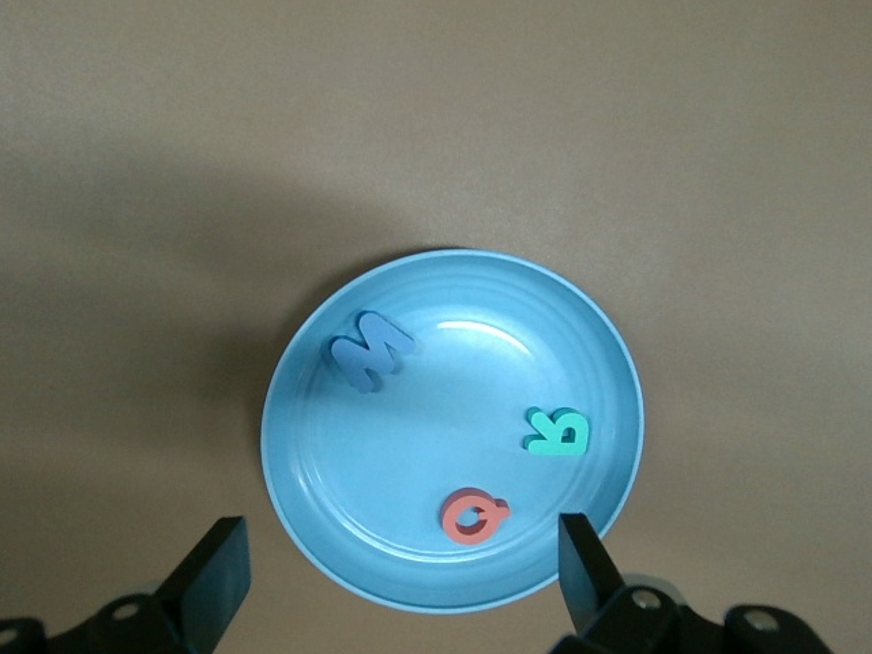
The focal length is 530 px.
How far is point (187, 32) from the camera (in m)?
0.242
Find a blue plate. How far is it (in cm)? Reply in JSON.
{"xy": [361, 466], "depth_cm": 28.7}
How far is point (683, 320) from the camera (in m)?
0.298
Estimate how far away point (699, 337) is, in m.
0.301
